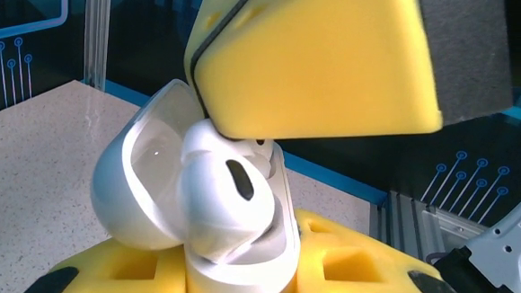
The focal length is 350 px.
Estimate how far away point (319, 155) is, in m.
0.75
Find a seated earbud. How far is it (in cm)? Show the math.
Location: (225, 196)
Endpoints: (218, 151), (235, 255)
Span in pixels = sqrt((235 - 218)^2 + (255 - 151)^2) = 105 px
Real span ≈ 1.8 cm
Distance from the camera = focal length * real span / span in pixels = 350 * 1.8 / 105 = 6.0 cm
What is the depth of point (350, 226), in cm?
59.6
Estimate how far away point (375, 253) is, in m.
0.07
